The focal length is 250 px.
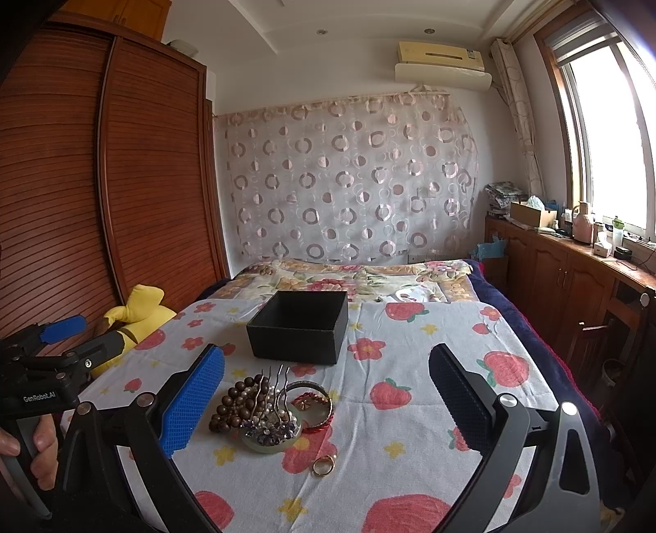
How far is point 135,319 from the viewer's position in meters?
0.625

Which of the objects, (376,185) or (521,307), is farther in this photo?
(376,185)

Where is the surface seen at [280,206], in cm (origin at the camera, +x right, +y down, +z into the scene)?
(-42.3, -64.1, 220.8)

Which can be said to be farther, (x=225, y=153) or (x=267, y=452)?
(x=225, y=153)

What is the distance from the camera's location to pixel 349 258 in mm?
2282

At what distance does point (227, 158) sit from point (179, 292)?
1.610 metres

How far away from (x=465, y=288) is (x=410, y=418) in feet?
3.443

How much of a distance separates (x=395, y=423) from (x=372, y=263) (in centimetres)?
208.1

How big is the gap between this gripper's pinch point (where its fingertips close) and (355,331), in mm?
289

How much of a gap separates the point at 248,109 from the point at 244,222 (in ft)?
3.712

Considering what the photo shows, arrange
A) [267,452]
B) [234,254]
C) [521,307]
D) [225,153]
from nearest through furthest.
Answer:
1. [267,452]
2. [521,307]
3. [225,153]
4. [234,254]

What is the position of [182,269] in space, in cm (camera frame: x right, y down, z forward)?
(-72.0, -3.3, 111.3)

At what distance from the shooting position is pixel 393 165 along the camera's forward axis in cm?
193.5

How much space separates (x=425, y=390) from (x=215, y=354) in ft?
0.835

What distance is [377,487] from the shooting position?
158 mm

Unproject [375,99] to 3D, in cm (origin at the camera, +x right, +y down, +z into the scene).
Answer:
(41.6, -151.9, 175.6)

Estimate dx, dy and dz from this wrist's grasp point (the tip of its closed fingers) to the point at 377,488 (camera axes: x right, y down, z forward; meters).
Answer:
(0.043, 0.146, 0.029)

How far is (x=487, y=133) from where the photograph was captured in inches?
65.47

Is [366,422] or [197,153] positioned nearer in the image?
[366,422]

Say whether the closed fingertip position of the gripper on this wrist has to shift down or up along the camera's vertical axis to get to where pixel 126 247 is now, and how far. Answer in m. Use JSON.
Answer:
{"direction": "up", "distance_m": 0.152}

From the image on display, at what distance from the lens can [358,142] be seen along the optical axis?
6.285 ft

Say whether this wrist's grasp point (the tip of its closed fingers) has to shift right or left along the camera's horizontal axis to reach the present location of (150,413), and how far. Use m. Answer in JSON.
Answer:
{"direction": "left", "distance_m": 0.057}

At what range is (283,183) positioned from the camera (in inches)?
83.97

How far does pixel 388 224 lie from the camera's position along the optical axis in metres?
2.124

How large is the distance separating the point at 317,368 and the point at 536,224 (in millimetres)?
1737

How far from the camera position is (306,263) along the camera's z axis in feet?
5.294

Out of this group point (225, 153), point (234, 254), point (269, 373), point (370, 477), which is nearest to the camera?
point (370, 477)
